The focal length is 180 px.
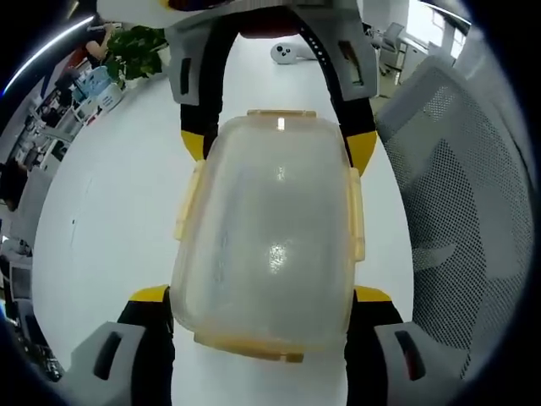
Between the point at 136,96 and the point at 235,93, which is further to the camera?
the point at 136,96

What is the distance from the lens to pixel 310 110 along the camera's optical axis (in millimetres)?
253

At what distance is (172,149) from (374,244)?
0.307 m

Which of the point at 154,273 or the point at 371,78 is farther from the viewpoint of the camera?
the point at 154,273

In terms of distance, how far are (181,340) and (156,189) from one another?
196mm

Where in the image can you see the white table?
(110, 186)

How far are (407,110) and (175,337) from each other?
42.2 cm

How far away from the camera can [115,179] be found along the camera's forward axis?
244mm

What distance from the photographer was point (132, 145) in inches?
10.95

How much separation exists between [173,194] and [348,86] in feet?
0.724

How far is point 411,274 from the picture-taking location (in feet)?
0.453

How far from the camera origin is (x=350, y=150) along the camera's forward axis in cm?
10.8

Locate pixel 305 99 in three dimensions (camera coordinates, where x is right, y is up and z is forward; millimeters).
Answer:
(66, 184, 269)

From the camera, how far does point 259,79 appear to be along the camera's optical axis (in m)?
0.316

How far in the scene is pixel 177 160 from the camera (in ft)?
0.773

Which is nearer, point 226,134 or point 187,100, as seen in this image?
point 187,100

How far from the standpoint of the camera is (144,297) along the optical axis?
0.239 feet

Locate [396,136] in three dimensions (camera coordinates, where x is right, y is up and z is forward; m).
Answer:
(0.202, 0.106, 0.210)
